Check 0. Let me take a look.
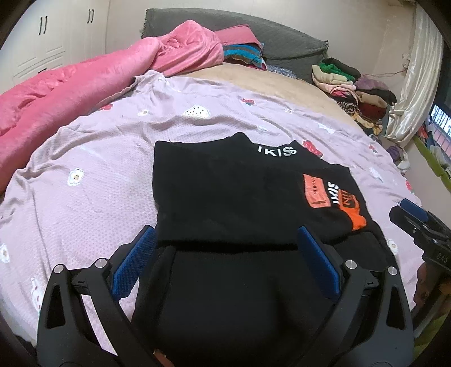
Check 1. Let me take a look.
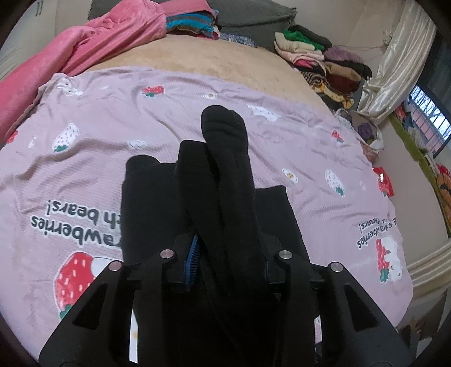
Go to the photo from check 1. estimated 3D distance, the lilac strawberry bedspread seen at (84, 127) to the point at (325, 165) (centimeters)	54
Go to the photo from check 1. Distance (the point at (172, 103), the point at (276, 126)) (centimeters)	26
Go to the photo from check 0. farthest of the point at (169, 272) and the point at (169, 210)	point at (169, 210)
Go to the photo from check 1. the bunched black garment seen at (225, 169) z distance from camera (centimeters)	12
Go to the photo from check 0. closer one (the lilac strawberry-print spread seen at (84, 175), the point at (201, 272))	point at (201, 272)
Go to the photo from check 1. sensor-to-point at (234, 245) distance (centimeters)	9
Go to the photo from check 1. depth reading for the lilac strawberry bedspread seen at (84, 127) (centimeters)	23
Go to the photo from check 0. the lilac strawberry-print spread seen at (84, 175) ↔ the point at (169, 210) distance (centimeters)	17
